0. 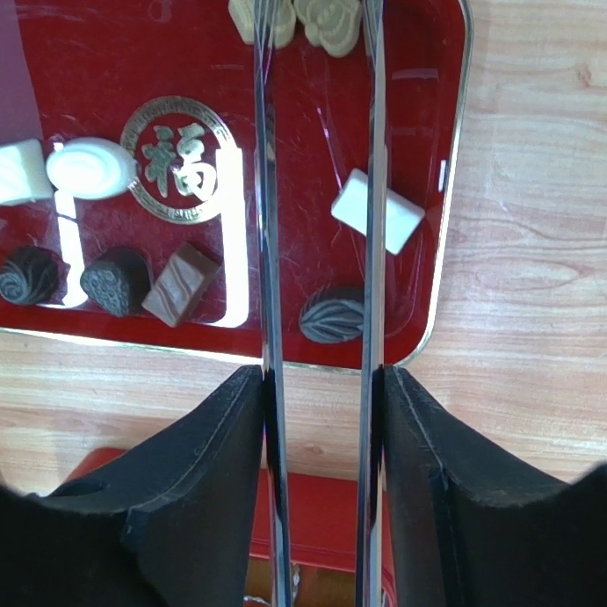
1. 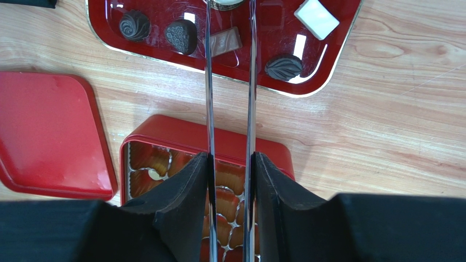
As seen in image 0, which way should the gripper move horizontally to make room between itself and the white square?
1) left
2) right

2

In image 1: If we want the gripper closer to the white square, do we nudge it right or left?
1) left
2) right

2

